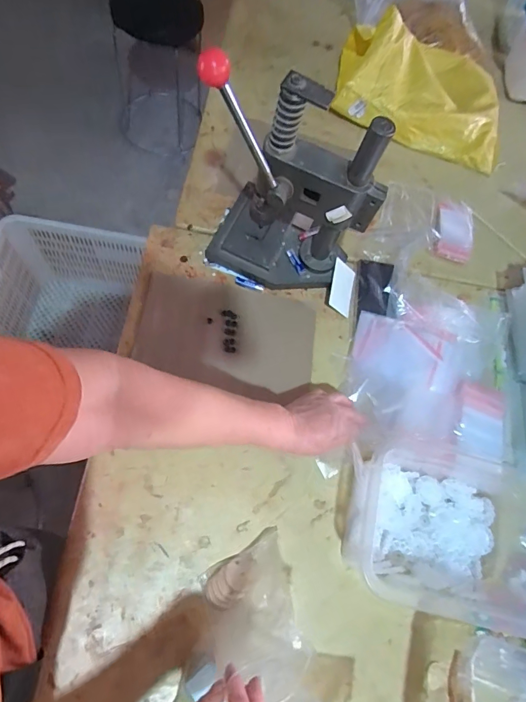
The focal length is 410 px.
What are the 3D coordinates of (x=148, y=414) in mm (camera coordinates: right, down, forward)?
(-100, 55, 353)

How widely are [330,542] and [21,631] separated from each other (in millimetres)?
373

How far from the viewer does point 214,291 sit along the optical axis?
67.6 centimetres

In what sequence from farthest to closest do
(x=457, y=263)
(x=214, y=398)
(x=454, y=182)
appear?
(x=454, y=182), (x=457, y=263), (x=214, y=398)

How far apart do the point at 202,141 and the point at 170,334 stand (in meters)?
0.46

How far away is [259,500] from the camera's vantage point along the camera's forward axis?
577 millimetres

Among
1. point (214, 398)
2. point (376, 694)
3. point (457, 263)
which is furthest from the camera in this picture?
point (457, 263)

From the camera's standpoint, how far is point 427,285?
716mm

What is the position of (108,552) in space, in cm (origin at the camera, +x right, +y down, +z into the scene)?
(-20.0, 26.1, 52.6)

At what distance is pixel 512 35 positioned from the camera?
1.05 meters

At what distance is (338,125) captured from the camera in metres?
0.87

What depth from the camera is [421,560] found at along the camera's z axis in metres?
0.56

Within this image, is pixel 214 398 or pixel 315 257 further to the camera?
pixel 315 257

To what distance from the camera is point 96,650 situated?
0.49m

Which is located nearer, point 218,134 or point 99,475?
point 99,475

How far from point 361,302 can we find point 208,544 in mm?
454

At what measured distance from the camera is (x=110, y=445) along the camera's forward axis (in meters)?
0.35

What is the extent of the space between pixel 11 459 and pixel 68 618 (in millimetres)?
346

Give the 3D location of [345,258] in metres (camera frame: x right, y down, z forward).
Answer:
(0.148, -0.167, 0.726)

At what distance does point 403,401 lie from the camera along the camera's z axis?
0.61 metres

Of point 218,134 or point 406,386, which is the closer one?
point 406,386

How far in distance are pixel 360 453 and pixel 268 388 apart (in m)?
0.17

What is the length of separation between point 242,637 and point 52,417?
1.367ft
